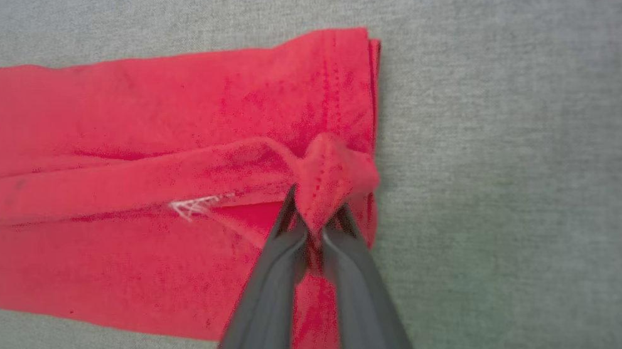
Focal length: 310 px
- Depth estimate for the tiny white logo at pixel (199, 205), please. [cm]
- 13.1 cm
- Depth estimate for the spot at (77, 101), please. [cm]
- 15.3 cm
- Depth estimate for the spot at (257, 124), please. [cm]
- 12.7 cm
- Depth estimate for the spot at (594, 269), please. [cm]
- 9.8 cm
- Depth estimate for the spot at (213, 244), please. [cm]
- 13.3 cm
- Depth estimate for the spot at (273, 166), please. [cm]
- 12.0 cm
